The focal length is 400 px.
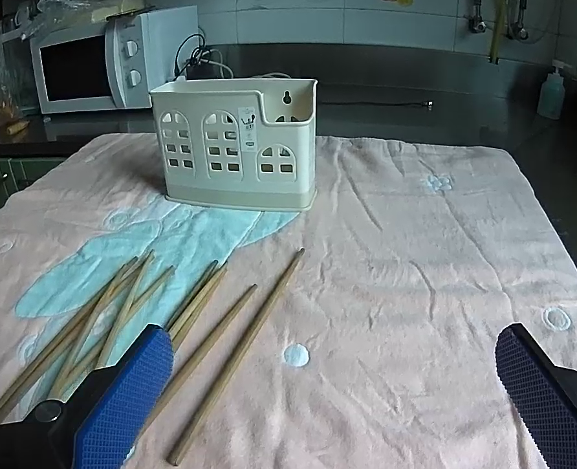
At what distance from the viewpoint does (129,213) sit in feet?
1.576

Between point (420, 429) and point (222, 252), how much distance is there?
0.257 meters

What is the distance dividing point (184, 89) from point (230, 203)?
158mm

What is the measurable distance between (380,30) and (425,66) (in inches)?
6.65

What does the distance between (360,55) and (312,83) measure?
2.447 ft

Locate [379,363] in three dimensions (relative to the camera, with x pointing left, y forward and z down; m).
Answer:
(-0.066, 0.279, 0.097)

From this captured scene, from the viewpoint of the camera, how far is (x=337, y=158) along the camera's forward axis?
59.1cm

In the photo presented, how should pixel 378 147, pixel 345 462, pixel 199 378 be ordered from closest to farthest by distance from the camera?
pixel 345 462, pixel 199 378, pixel 378 147

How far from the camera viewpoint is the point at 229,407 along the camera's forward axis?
0.255 m

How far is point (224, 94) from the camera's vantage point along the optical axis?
1.317 feet

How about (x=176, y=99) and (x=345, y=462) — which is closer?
(x=345, y=462)

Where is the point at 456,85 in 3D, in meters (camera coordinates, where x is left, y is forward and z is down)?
(-0.488, 1.040, -0.439)

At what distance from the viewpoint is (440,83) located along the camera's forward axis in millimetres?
1049

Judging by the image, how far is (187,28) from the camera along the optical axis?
0.992m

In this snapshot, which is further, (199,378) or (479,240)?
(479,240)

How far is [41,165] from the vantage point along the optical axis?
873 millimetres

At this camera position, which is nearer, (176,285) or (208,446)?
(208,446)

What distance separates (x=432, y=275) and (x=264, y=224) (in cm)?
19.2

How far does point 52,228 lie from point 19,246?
0.052m

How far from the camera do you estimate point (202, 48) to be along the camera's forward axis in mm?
1097

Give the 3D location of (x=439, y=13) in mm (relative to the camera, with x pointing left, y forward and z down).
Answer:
(-419, 952, -631)

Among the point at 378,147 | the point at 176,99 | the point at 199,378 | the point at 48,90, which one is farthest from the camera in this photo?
the point at 48,90

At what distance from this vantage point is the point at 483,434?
8.49 inches
